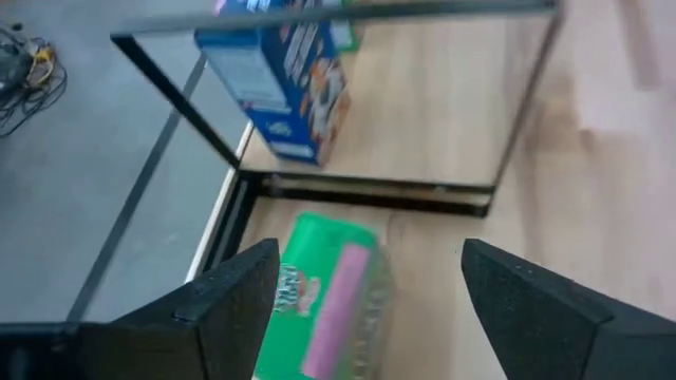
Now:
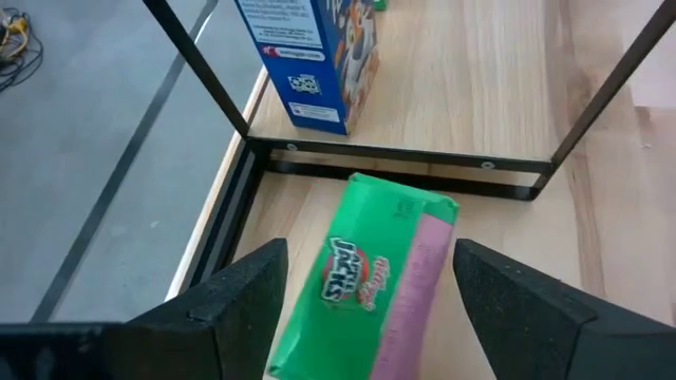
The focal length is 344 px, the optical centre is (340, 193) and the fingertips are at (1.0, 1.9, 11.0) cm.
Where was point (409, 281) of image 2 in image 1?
[334, 294]
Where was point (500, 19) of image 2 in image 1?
[456, 64]
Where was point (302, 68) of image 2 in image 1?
[275, 118]
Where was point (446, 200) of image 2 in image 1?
[365, 231]
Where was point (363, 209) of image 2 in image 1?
[305, 241]
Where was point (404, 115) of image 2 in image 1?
[371, 146]
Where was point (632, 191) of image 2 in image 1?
[573, 208]
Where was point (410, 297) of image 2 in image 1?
[334, 306]
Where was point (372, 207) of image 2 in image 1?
[309, 239]
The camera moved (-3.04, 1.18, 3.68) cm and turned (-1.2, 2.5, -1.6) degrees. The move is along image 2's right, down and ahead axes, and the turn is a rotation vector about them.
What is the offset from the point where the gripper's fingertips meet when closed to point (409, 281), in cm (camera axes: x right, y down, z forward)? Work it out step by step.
In image 1: (334, 294)
Lens distortion: small
Corrected for the turn = (334, 294) rotated by (1.2, -2.5, 1.6) degrees = (316, 286)
Disparity in x = 316 - 409 = -93 px
Pixels from centre = 316 - 340 = -24 px
Depth = (focal length * move right - pixels from centre * move ahead) / disparity = (344 * (-3.04) - (-24) * 3.68) / (-93) = (-1045.76 - (-88.32)) / (-93) = -957.44 / (-93) = 10.3 cm
Right of the camera = (x - centre x) * depth / focal length = (409 - 340) * 10.3 / 344 = 2.1 cm
Down from the camera = (y - centre y) * depth / focal length = (281 - 193) * 10.3 / 344 = 2.6 cm
From the fingertips = (right, down, depth) - fingertips = (2.1, 2.6, 10.3) - (1.0, 1.9, 11.0) = (1.1, 0.7, -0.7) cm
Between the fingers? yes
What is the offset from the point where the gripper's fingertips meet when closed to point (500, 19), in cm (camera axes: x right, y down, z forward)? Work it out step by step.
In image 1: (456, 64)
Lens distortion: small
Corrected for the turn = (456, 64) rotated by (1.2, -2.5, 1.6) degrees = (444, 61)
Disparity in x = 444 - 500 = -56 px
Pixels from centre = 444 - 340 = 104 px
Depth = (focal length * move right - pixels from centre * move ahead) / disparity = (344 * (-3.04) - 104 * 3.68) / (-56) = (-1045.76 - 382.72) / (-56) = -1428.48 / (-56) = 25.5 cm
Right of the camera: about 12.0 cm
Down from the camera: about -13.1 cm
From the fingertips = (right, down, depth) - fingertips = (12.0, -13.1, 25.5) - (1.0, 1.9, 11.0) = (11.0, -15.0, 14.5) cm
Between the fingers? no
